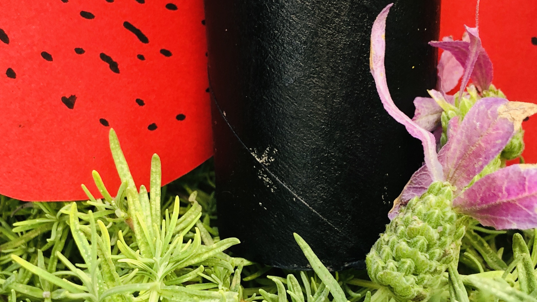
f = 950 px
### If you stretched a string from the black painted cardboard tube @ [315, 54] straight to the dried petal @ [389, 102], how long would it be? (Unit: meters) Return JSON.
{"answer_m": 0.018}

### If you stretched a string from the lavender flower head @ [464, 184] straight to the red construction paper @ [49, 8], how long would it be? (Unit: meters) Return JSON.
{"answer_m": 0.092}

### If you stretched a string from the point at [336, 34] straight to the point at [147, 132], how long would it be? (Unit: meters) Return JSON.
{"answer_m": 0.049}

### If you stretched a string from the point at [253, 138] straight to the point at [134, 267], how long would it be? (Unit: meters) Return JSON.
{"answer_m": 0.036}

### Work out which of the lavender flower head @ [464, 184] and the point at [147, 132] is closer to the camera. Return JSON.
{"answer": "lavender flower head @ [464, 184]"}

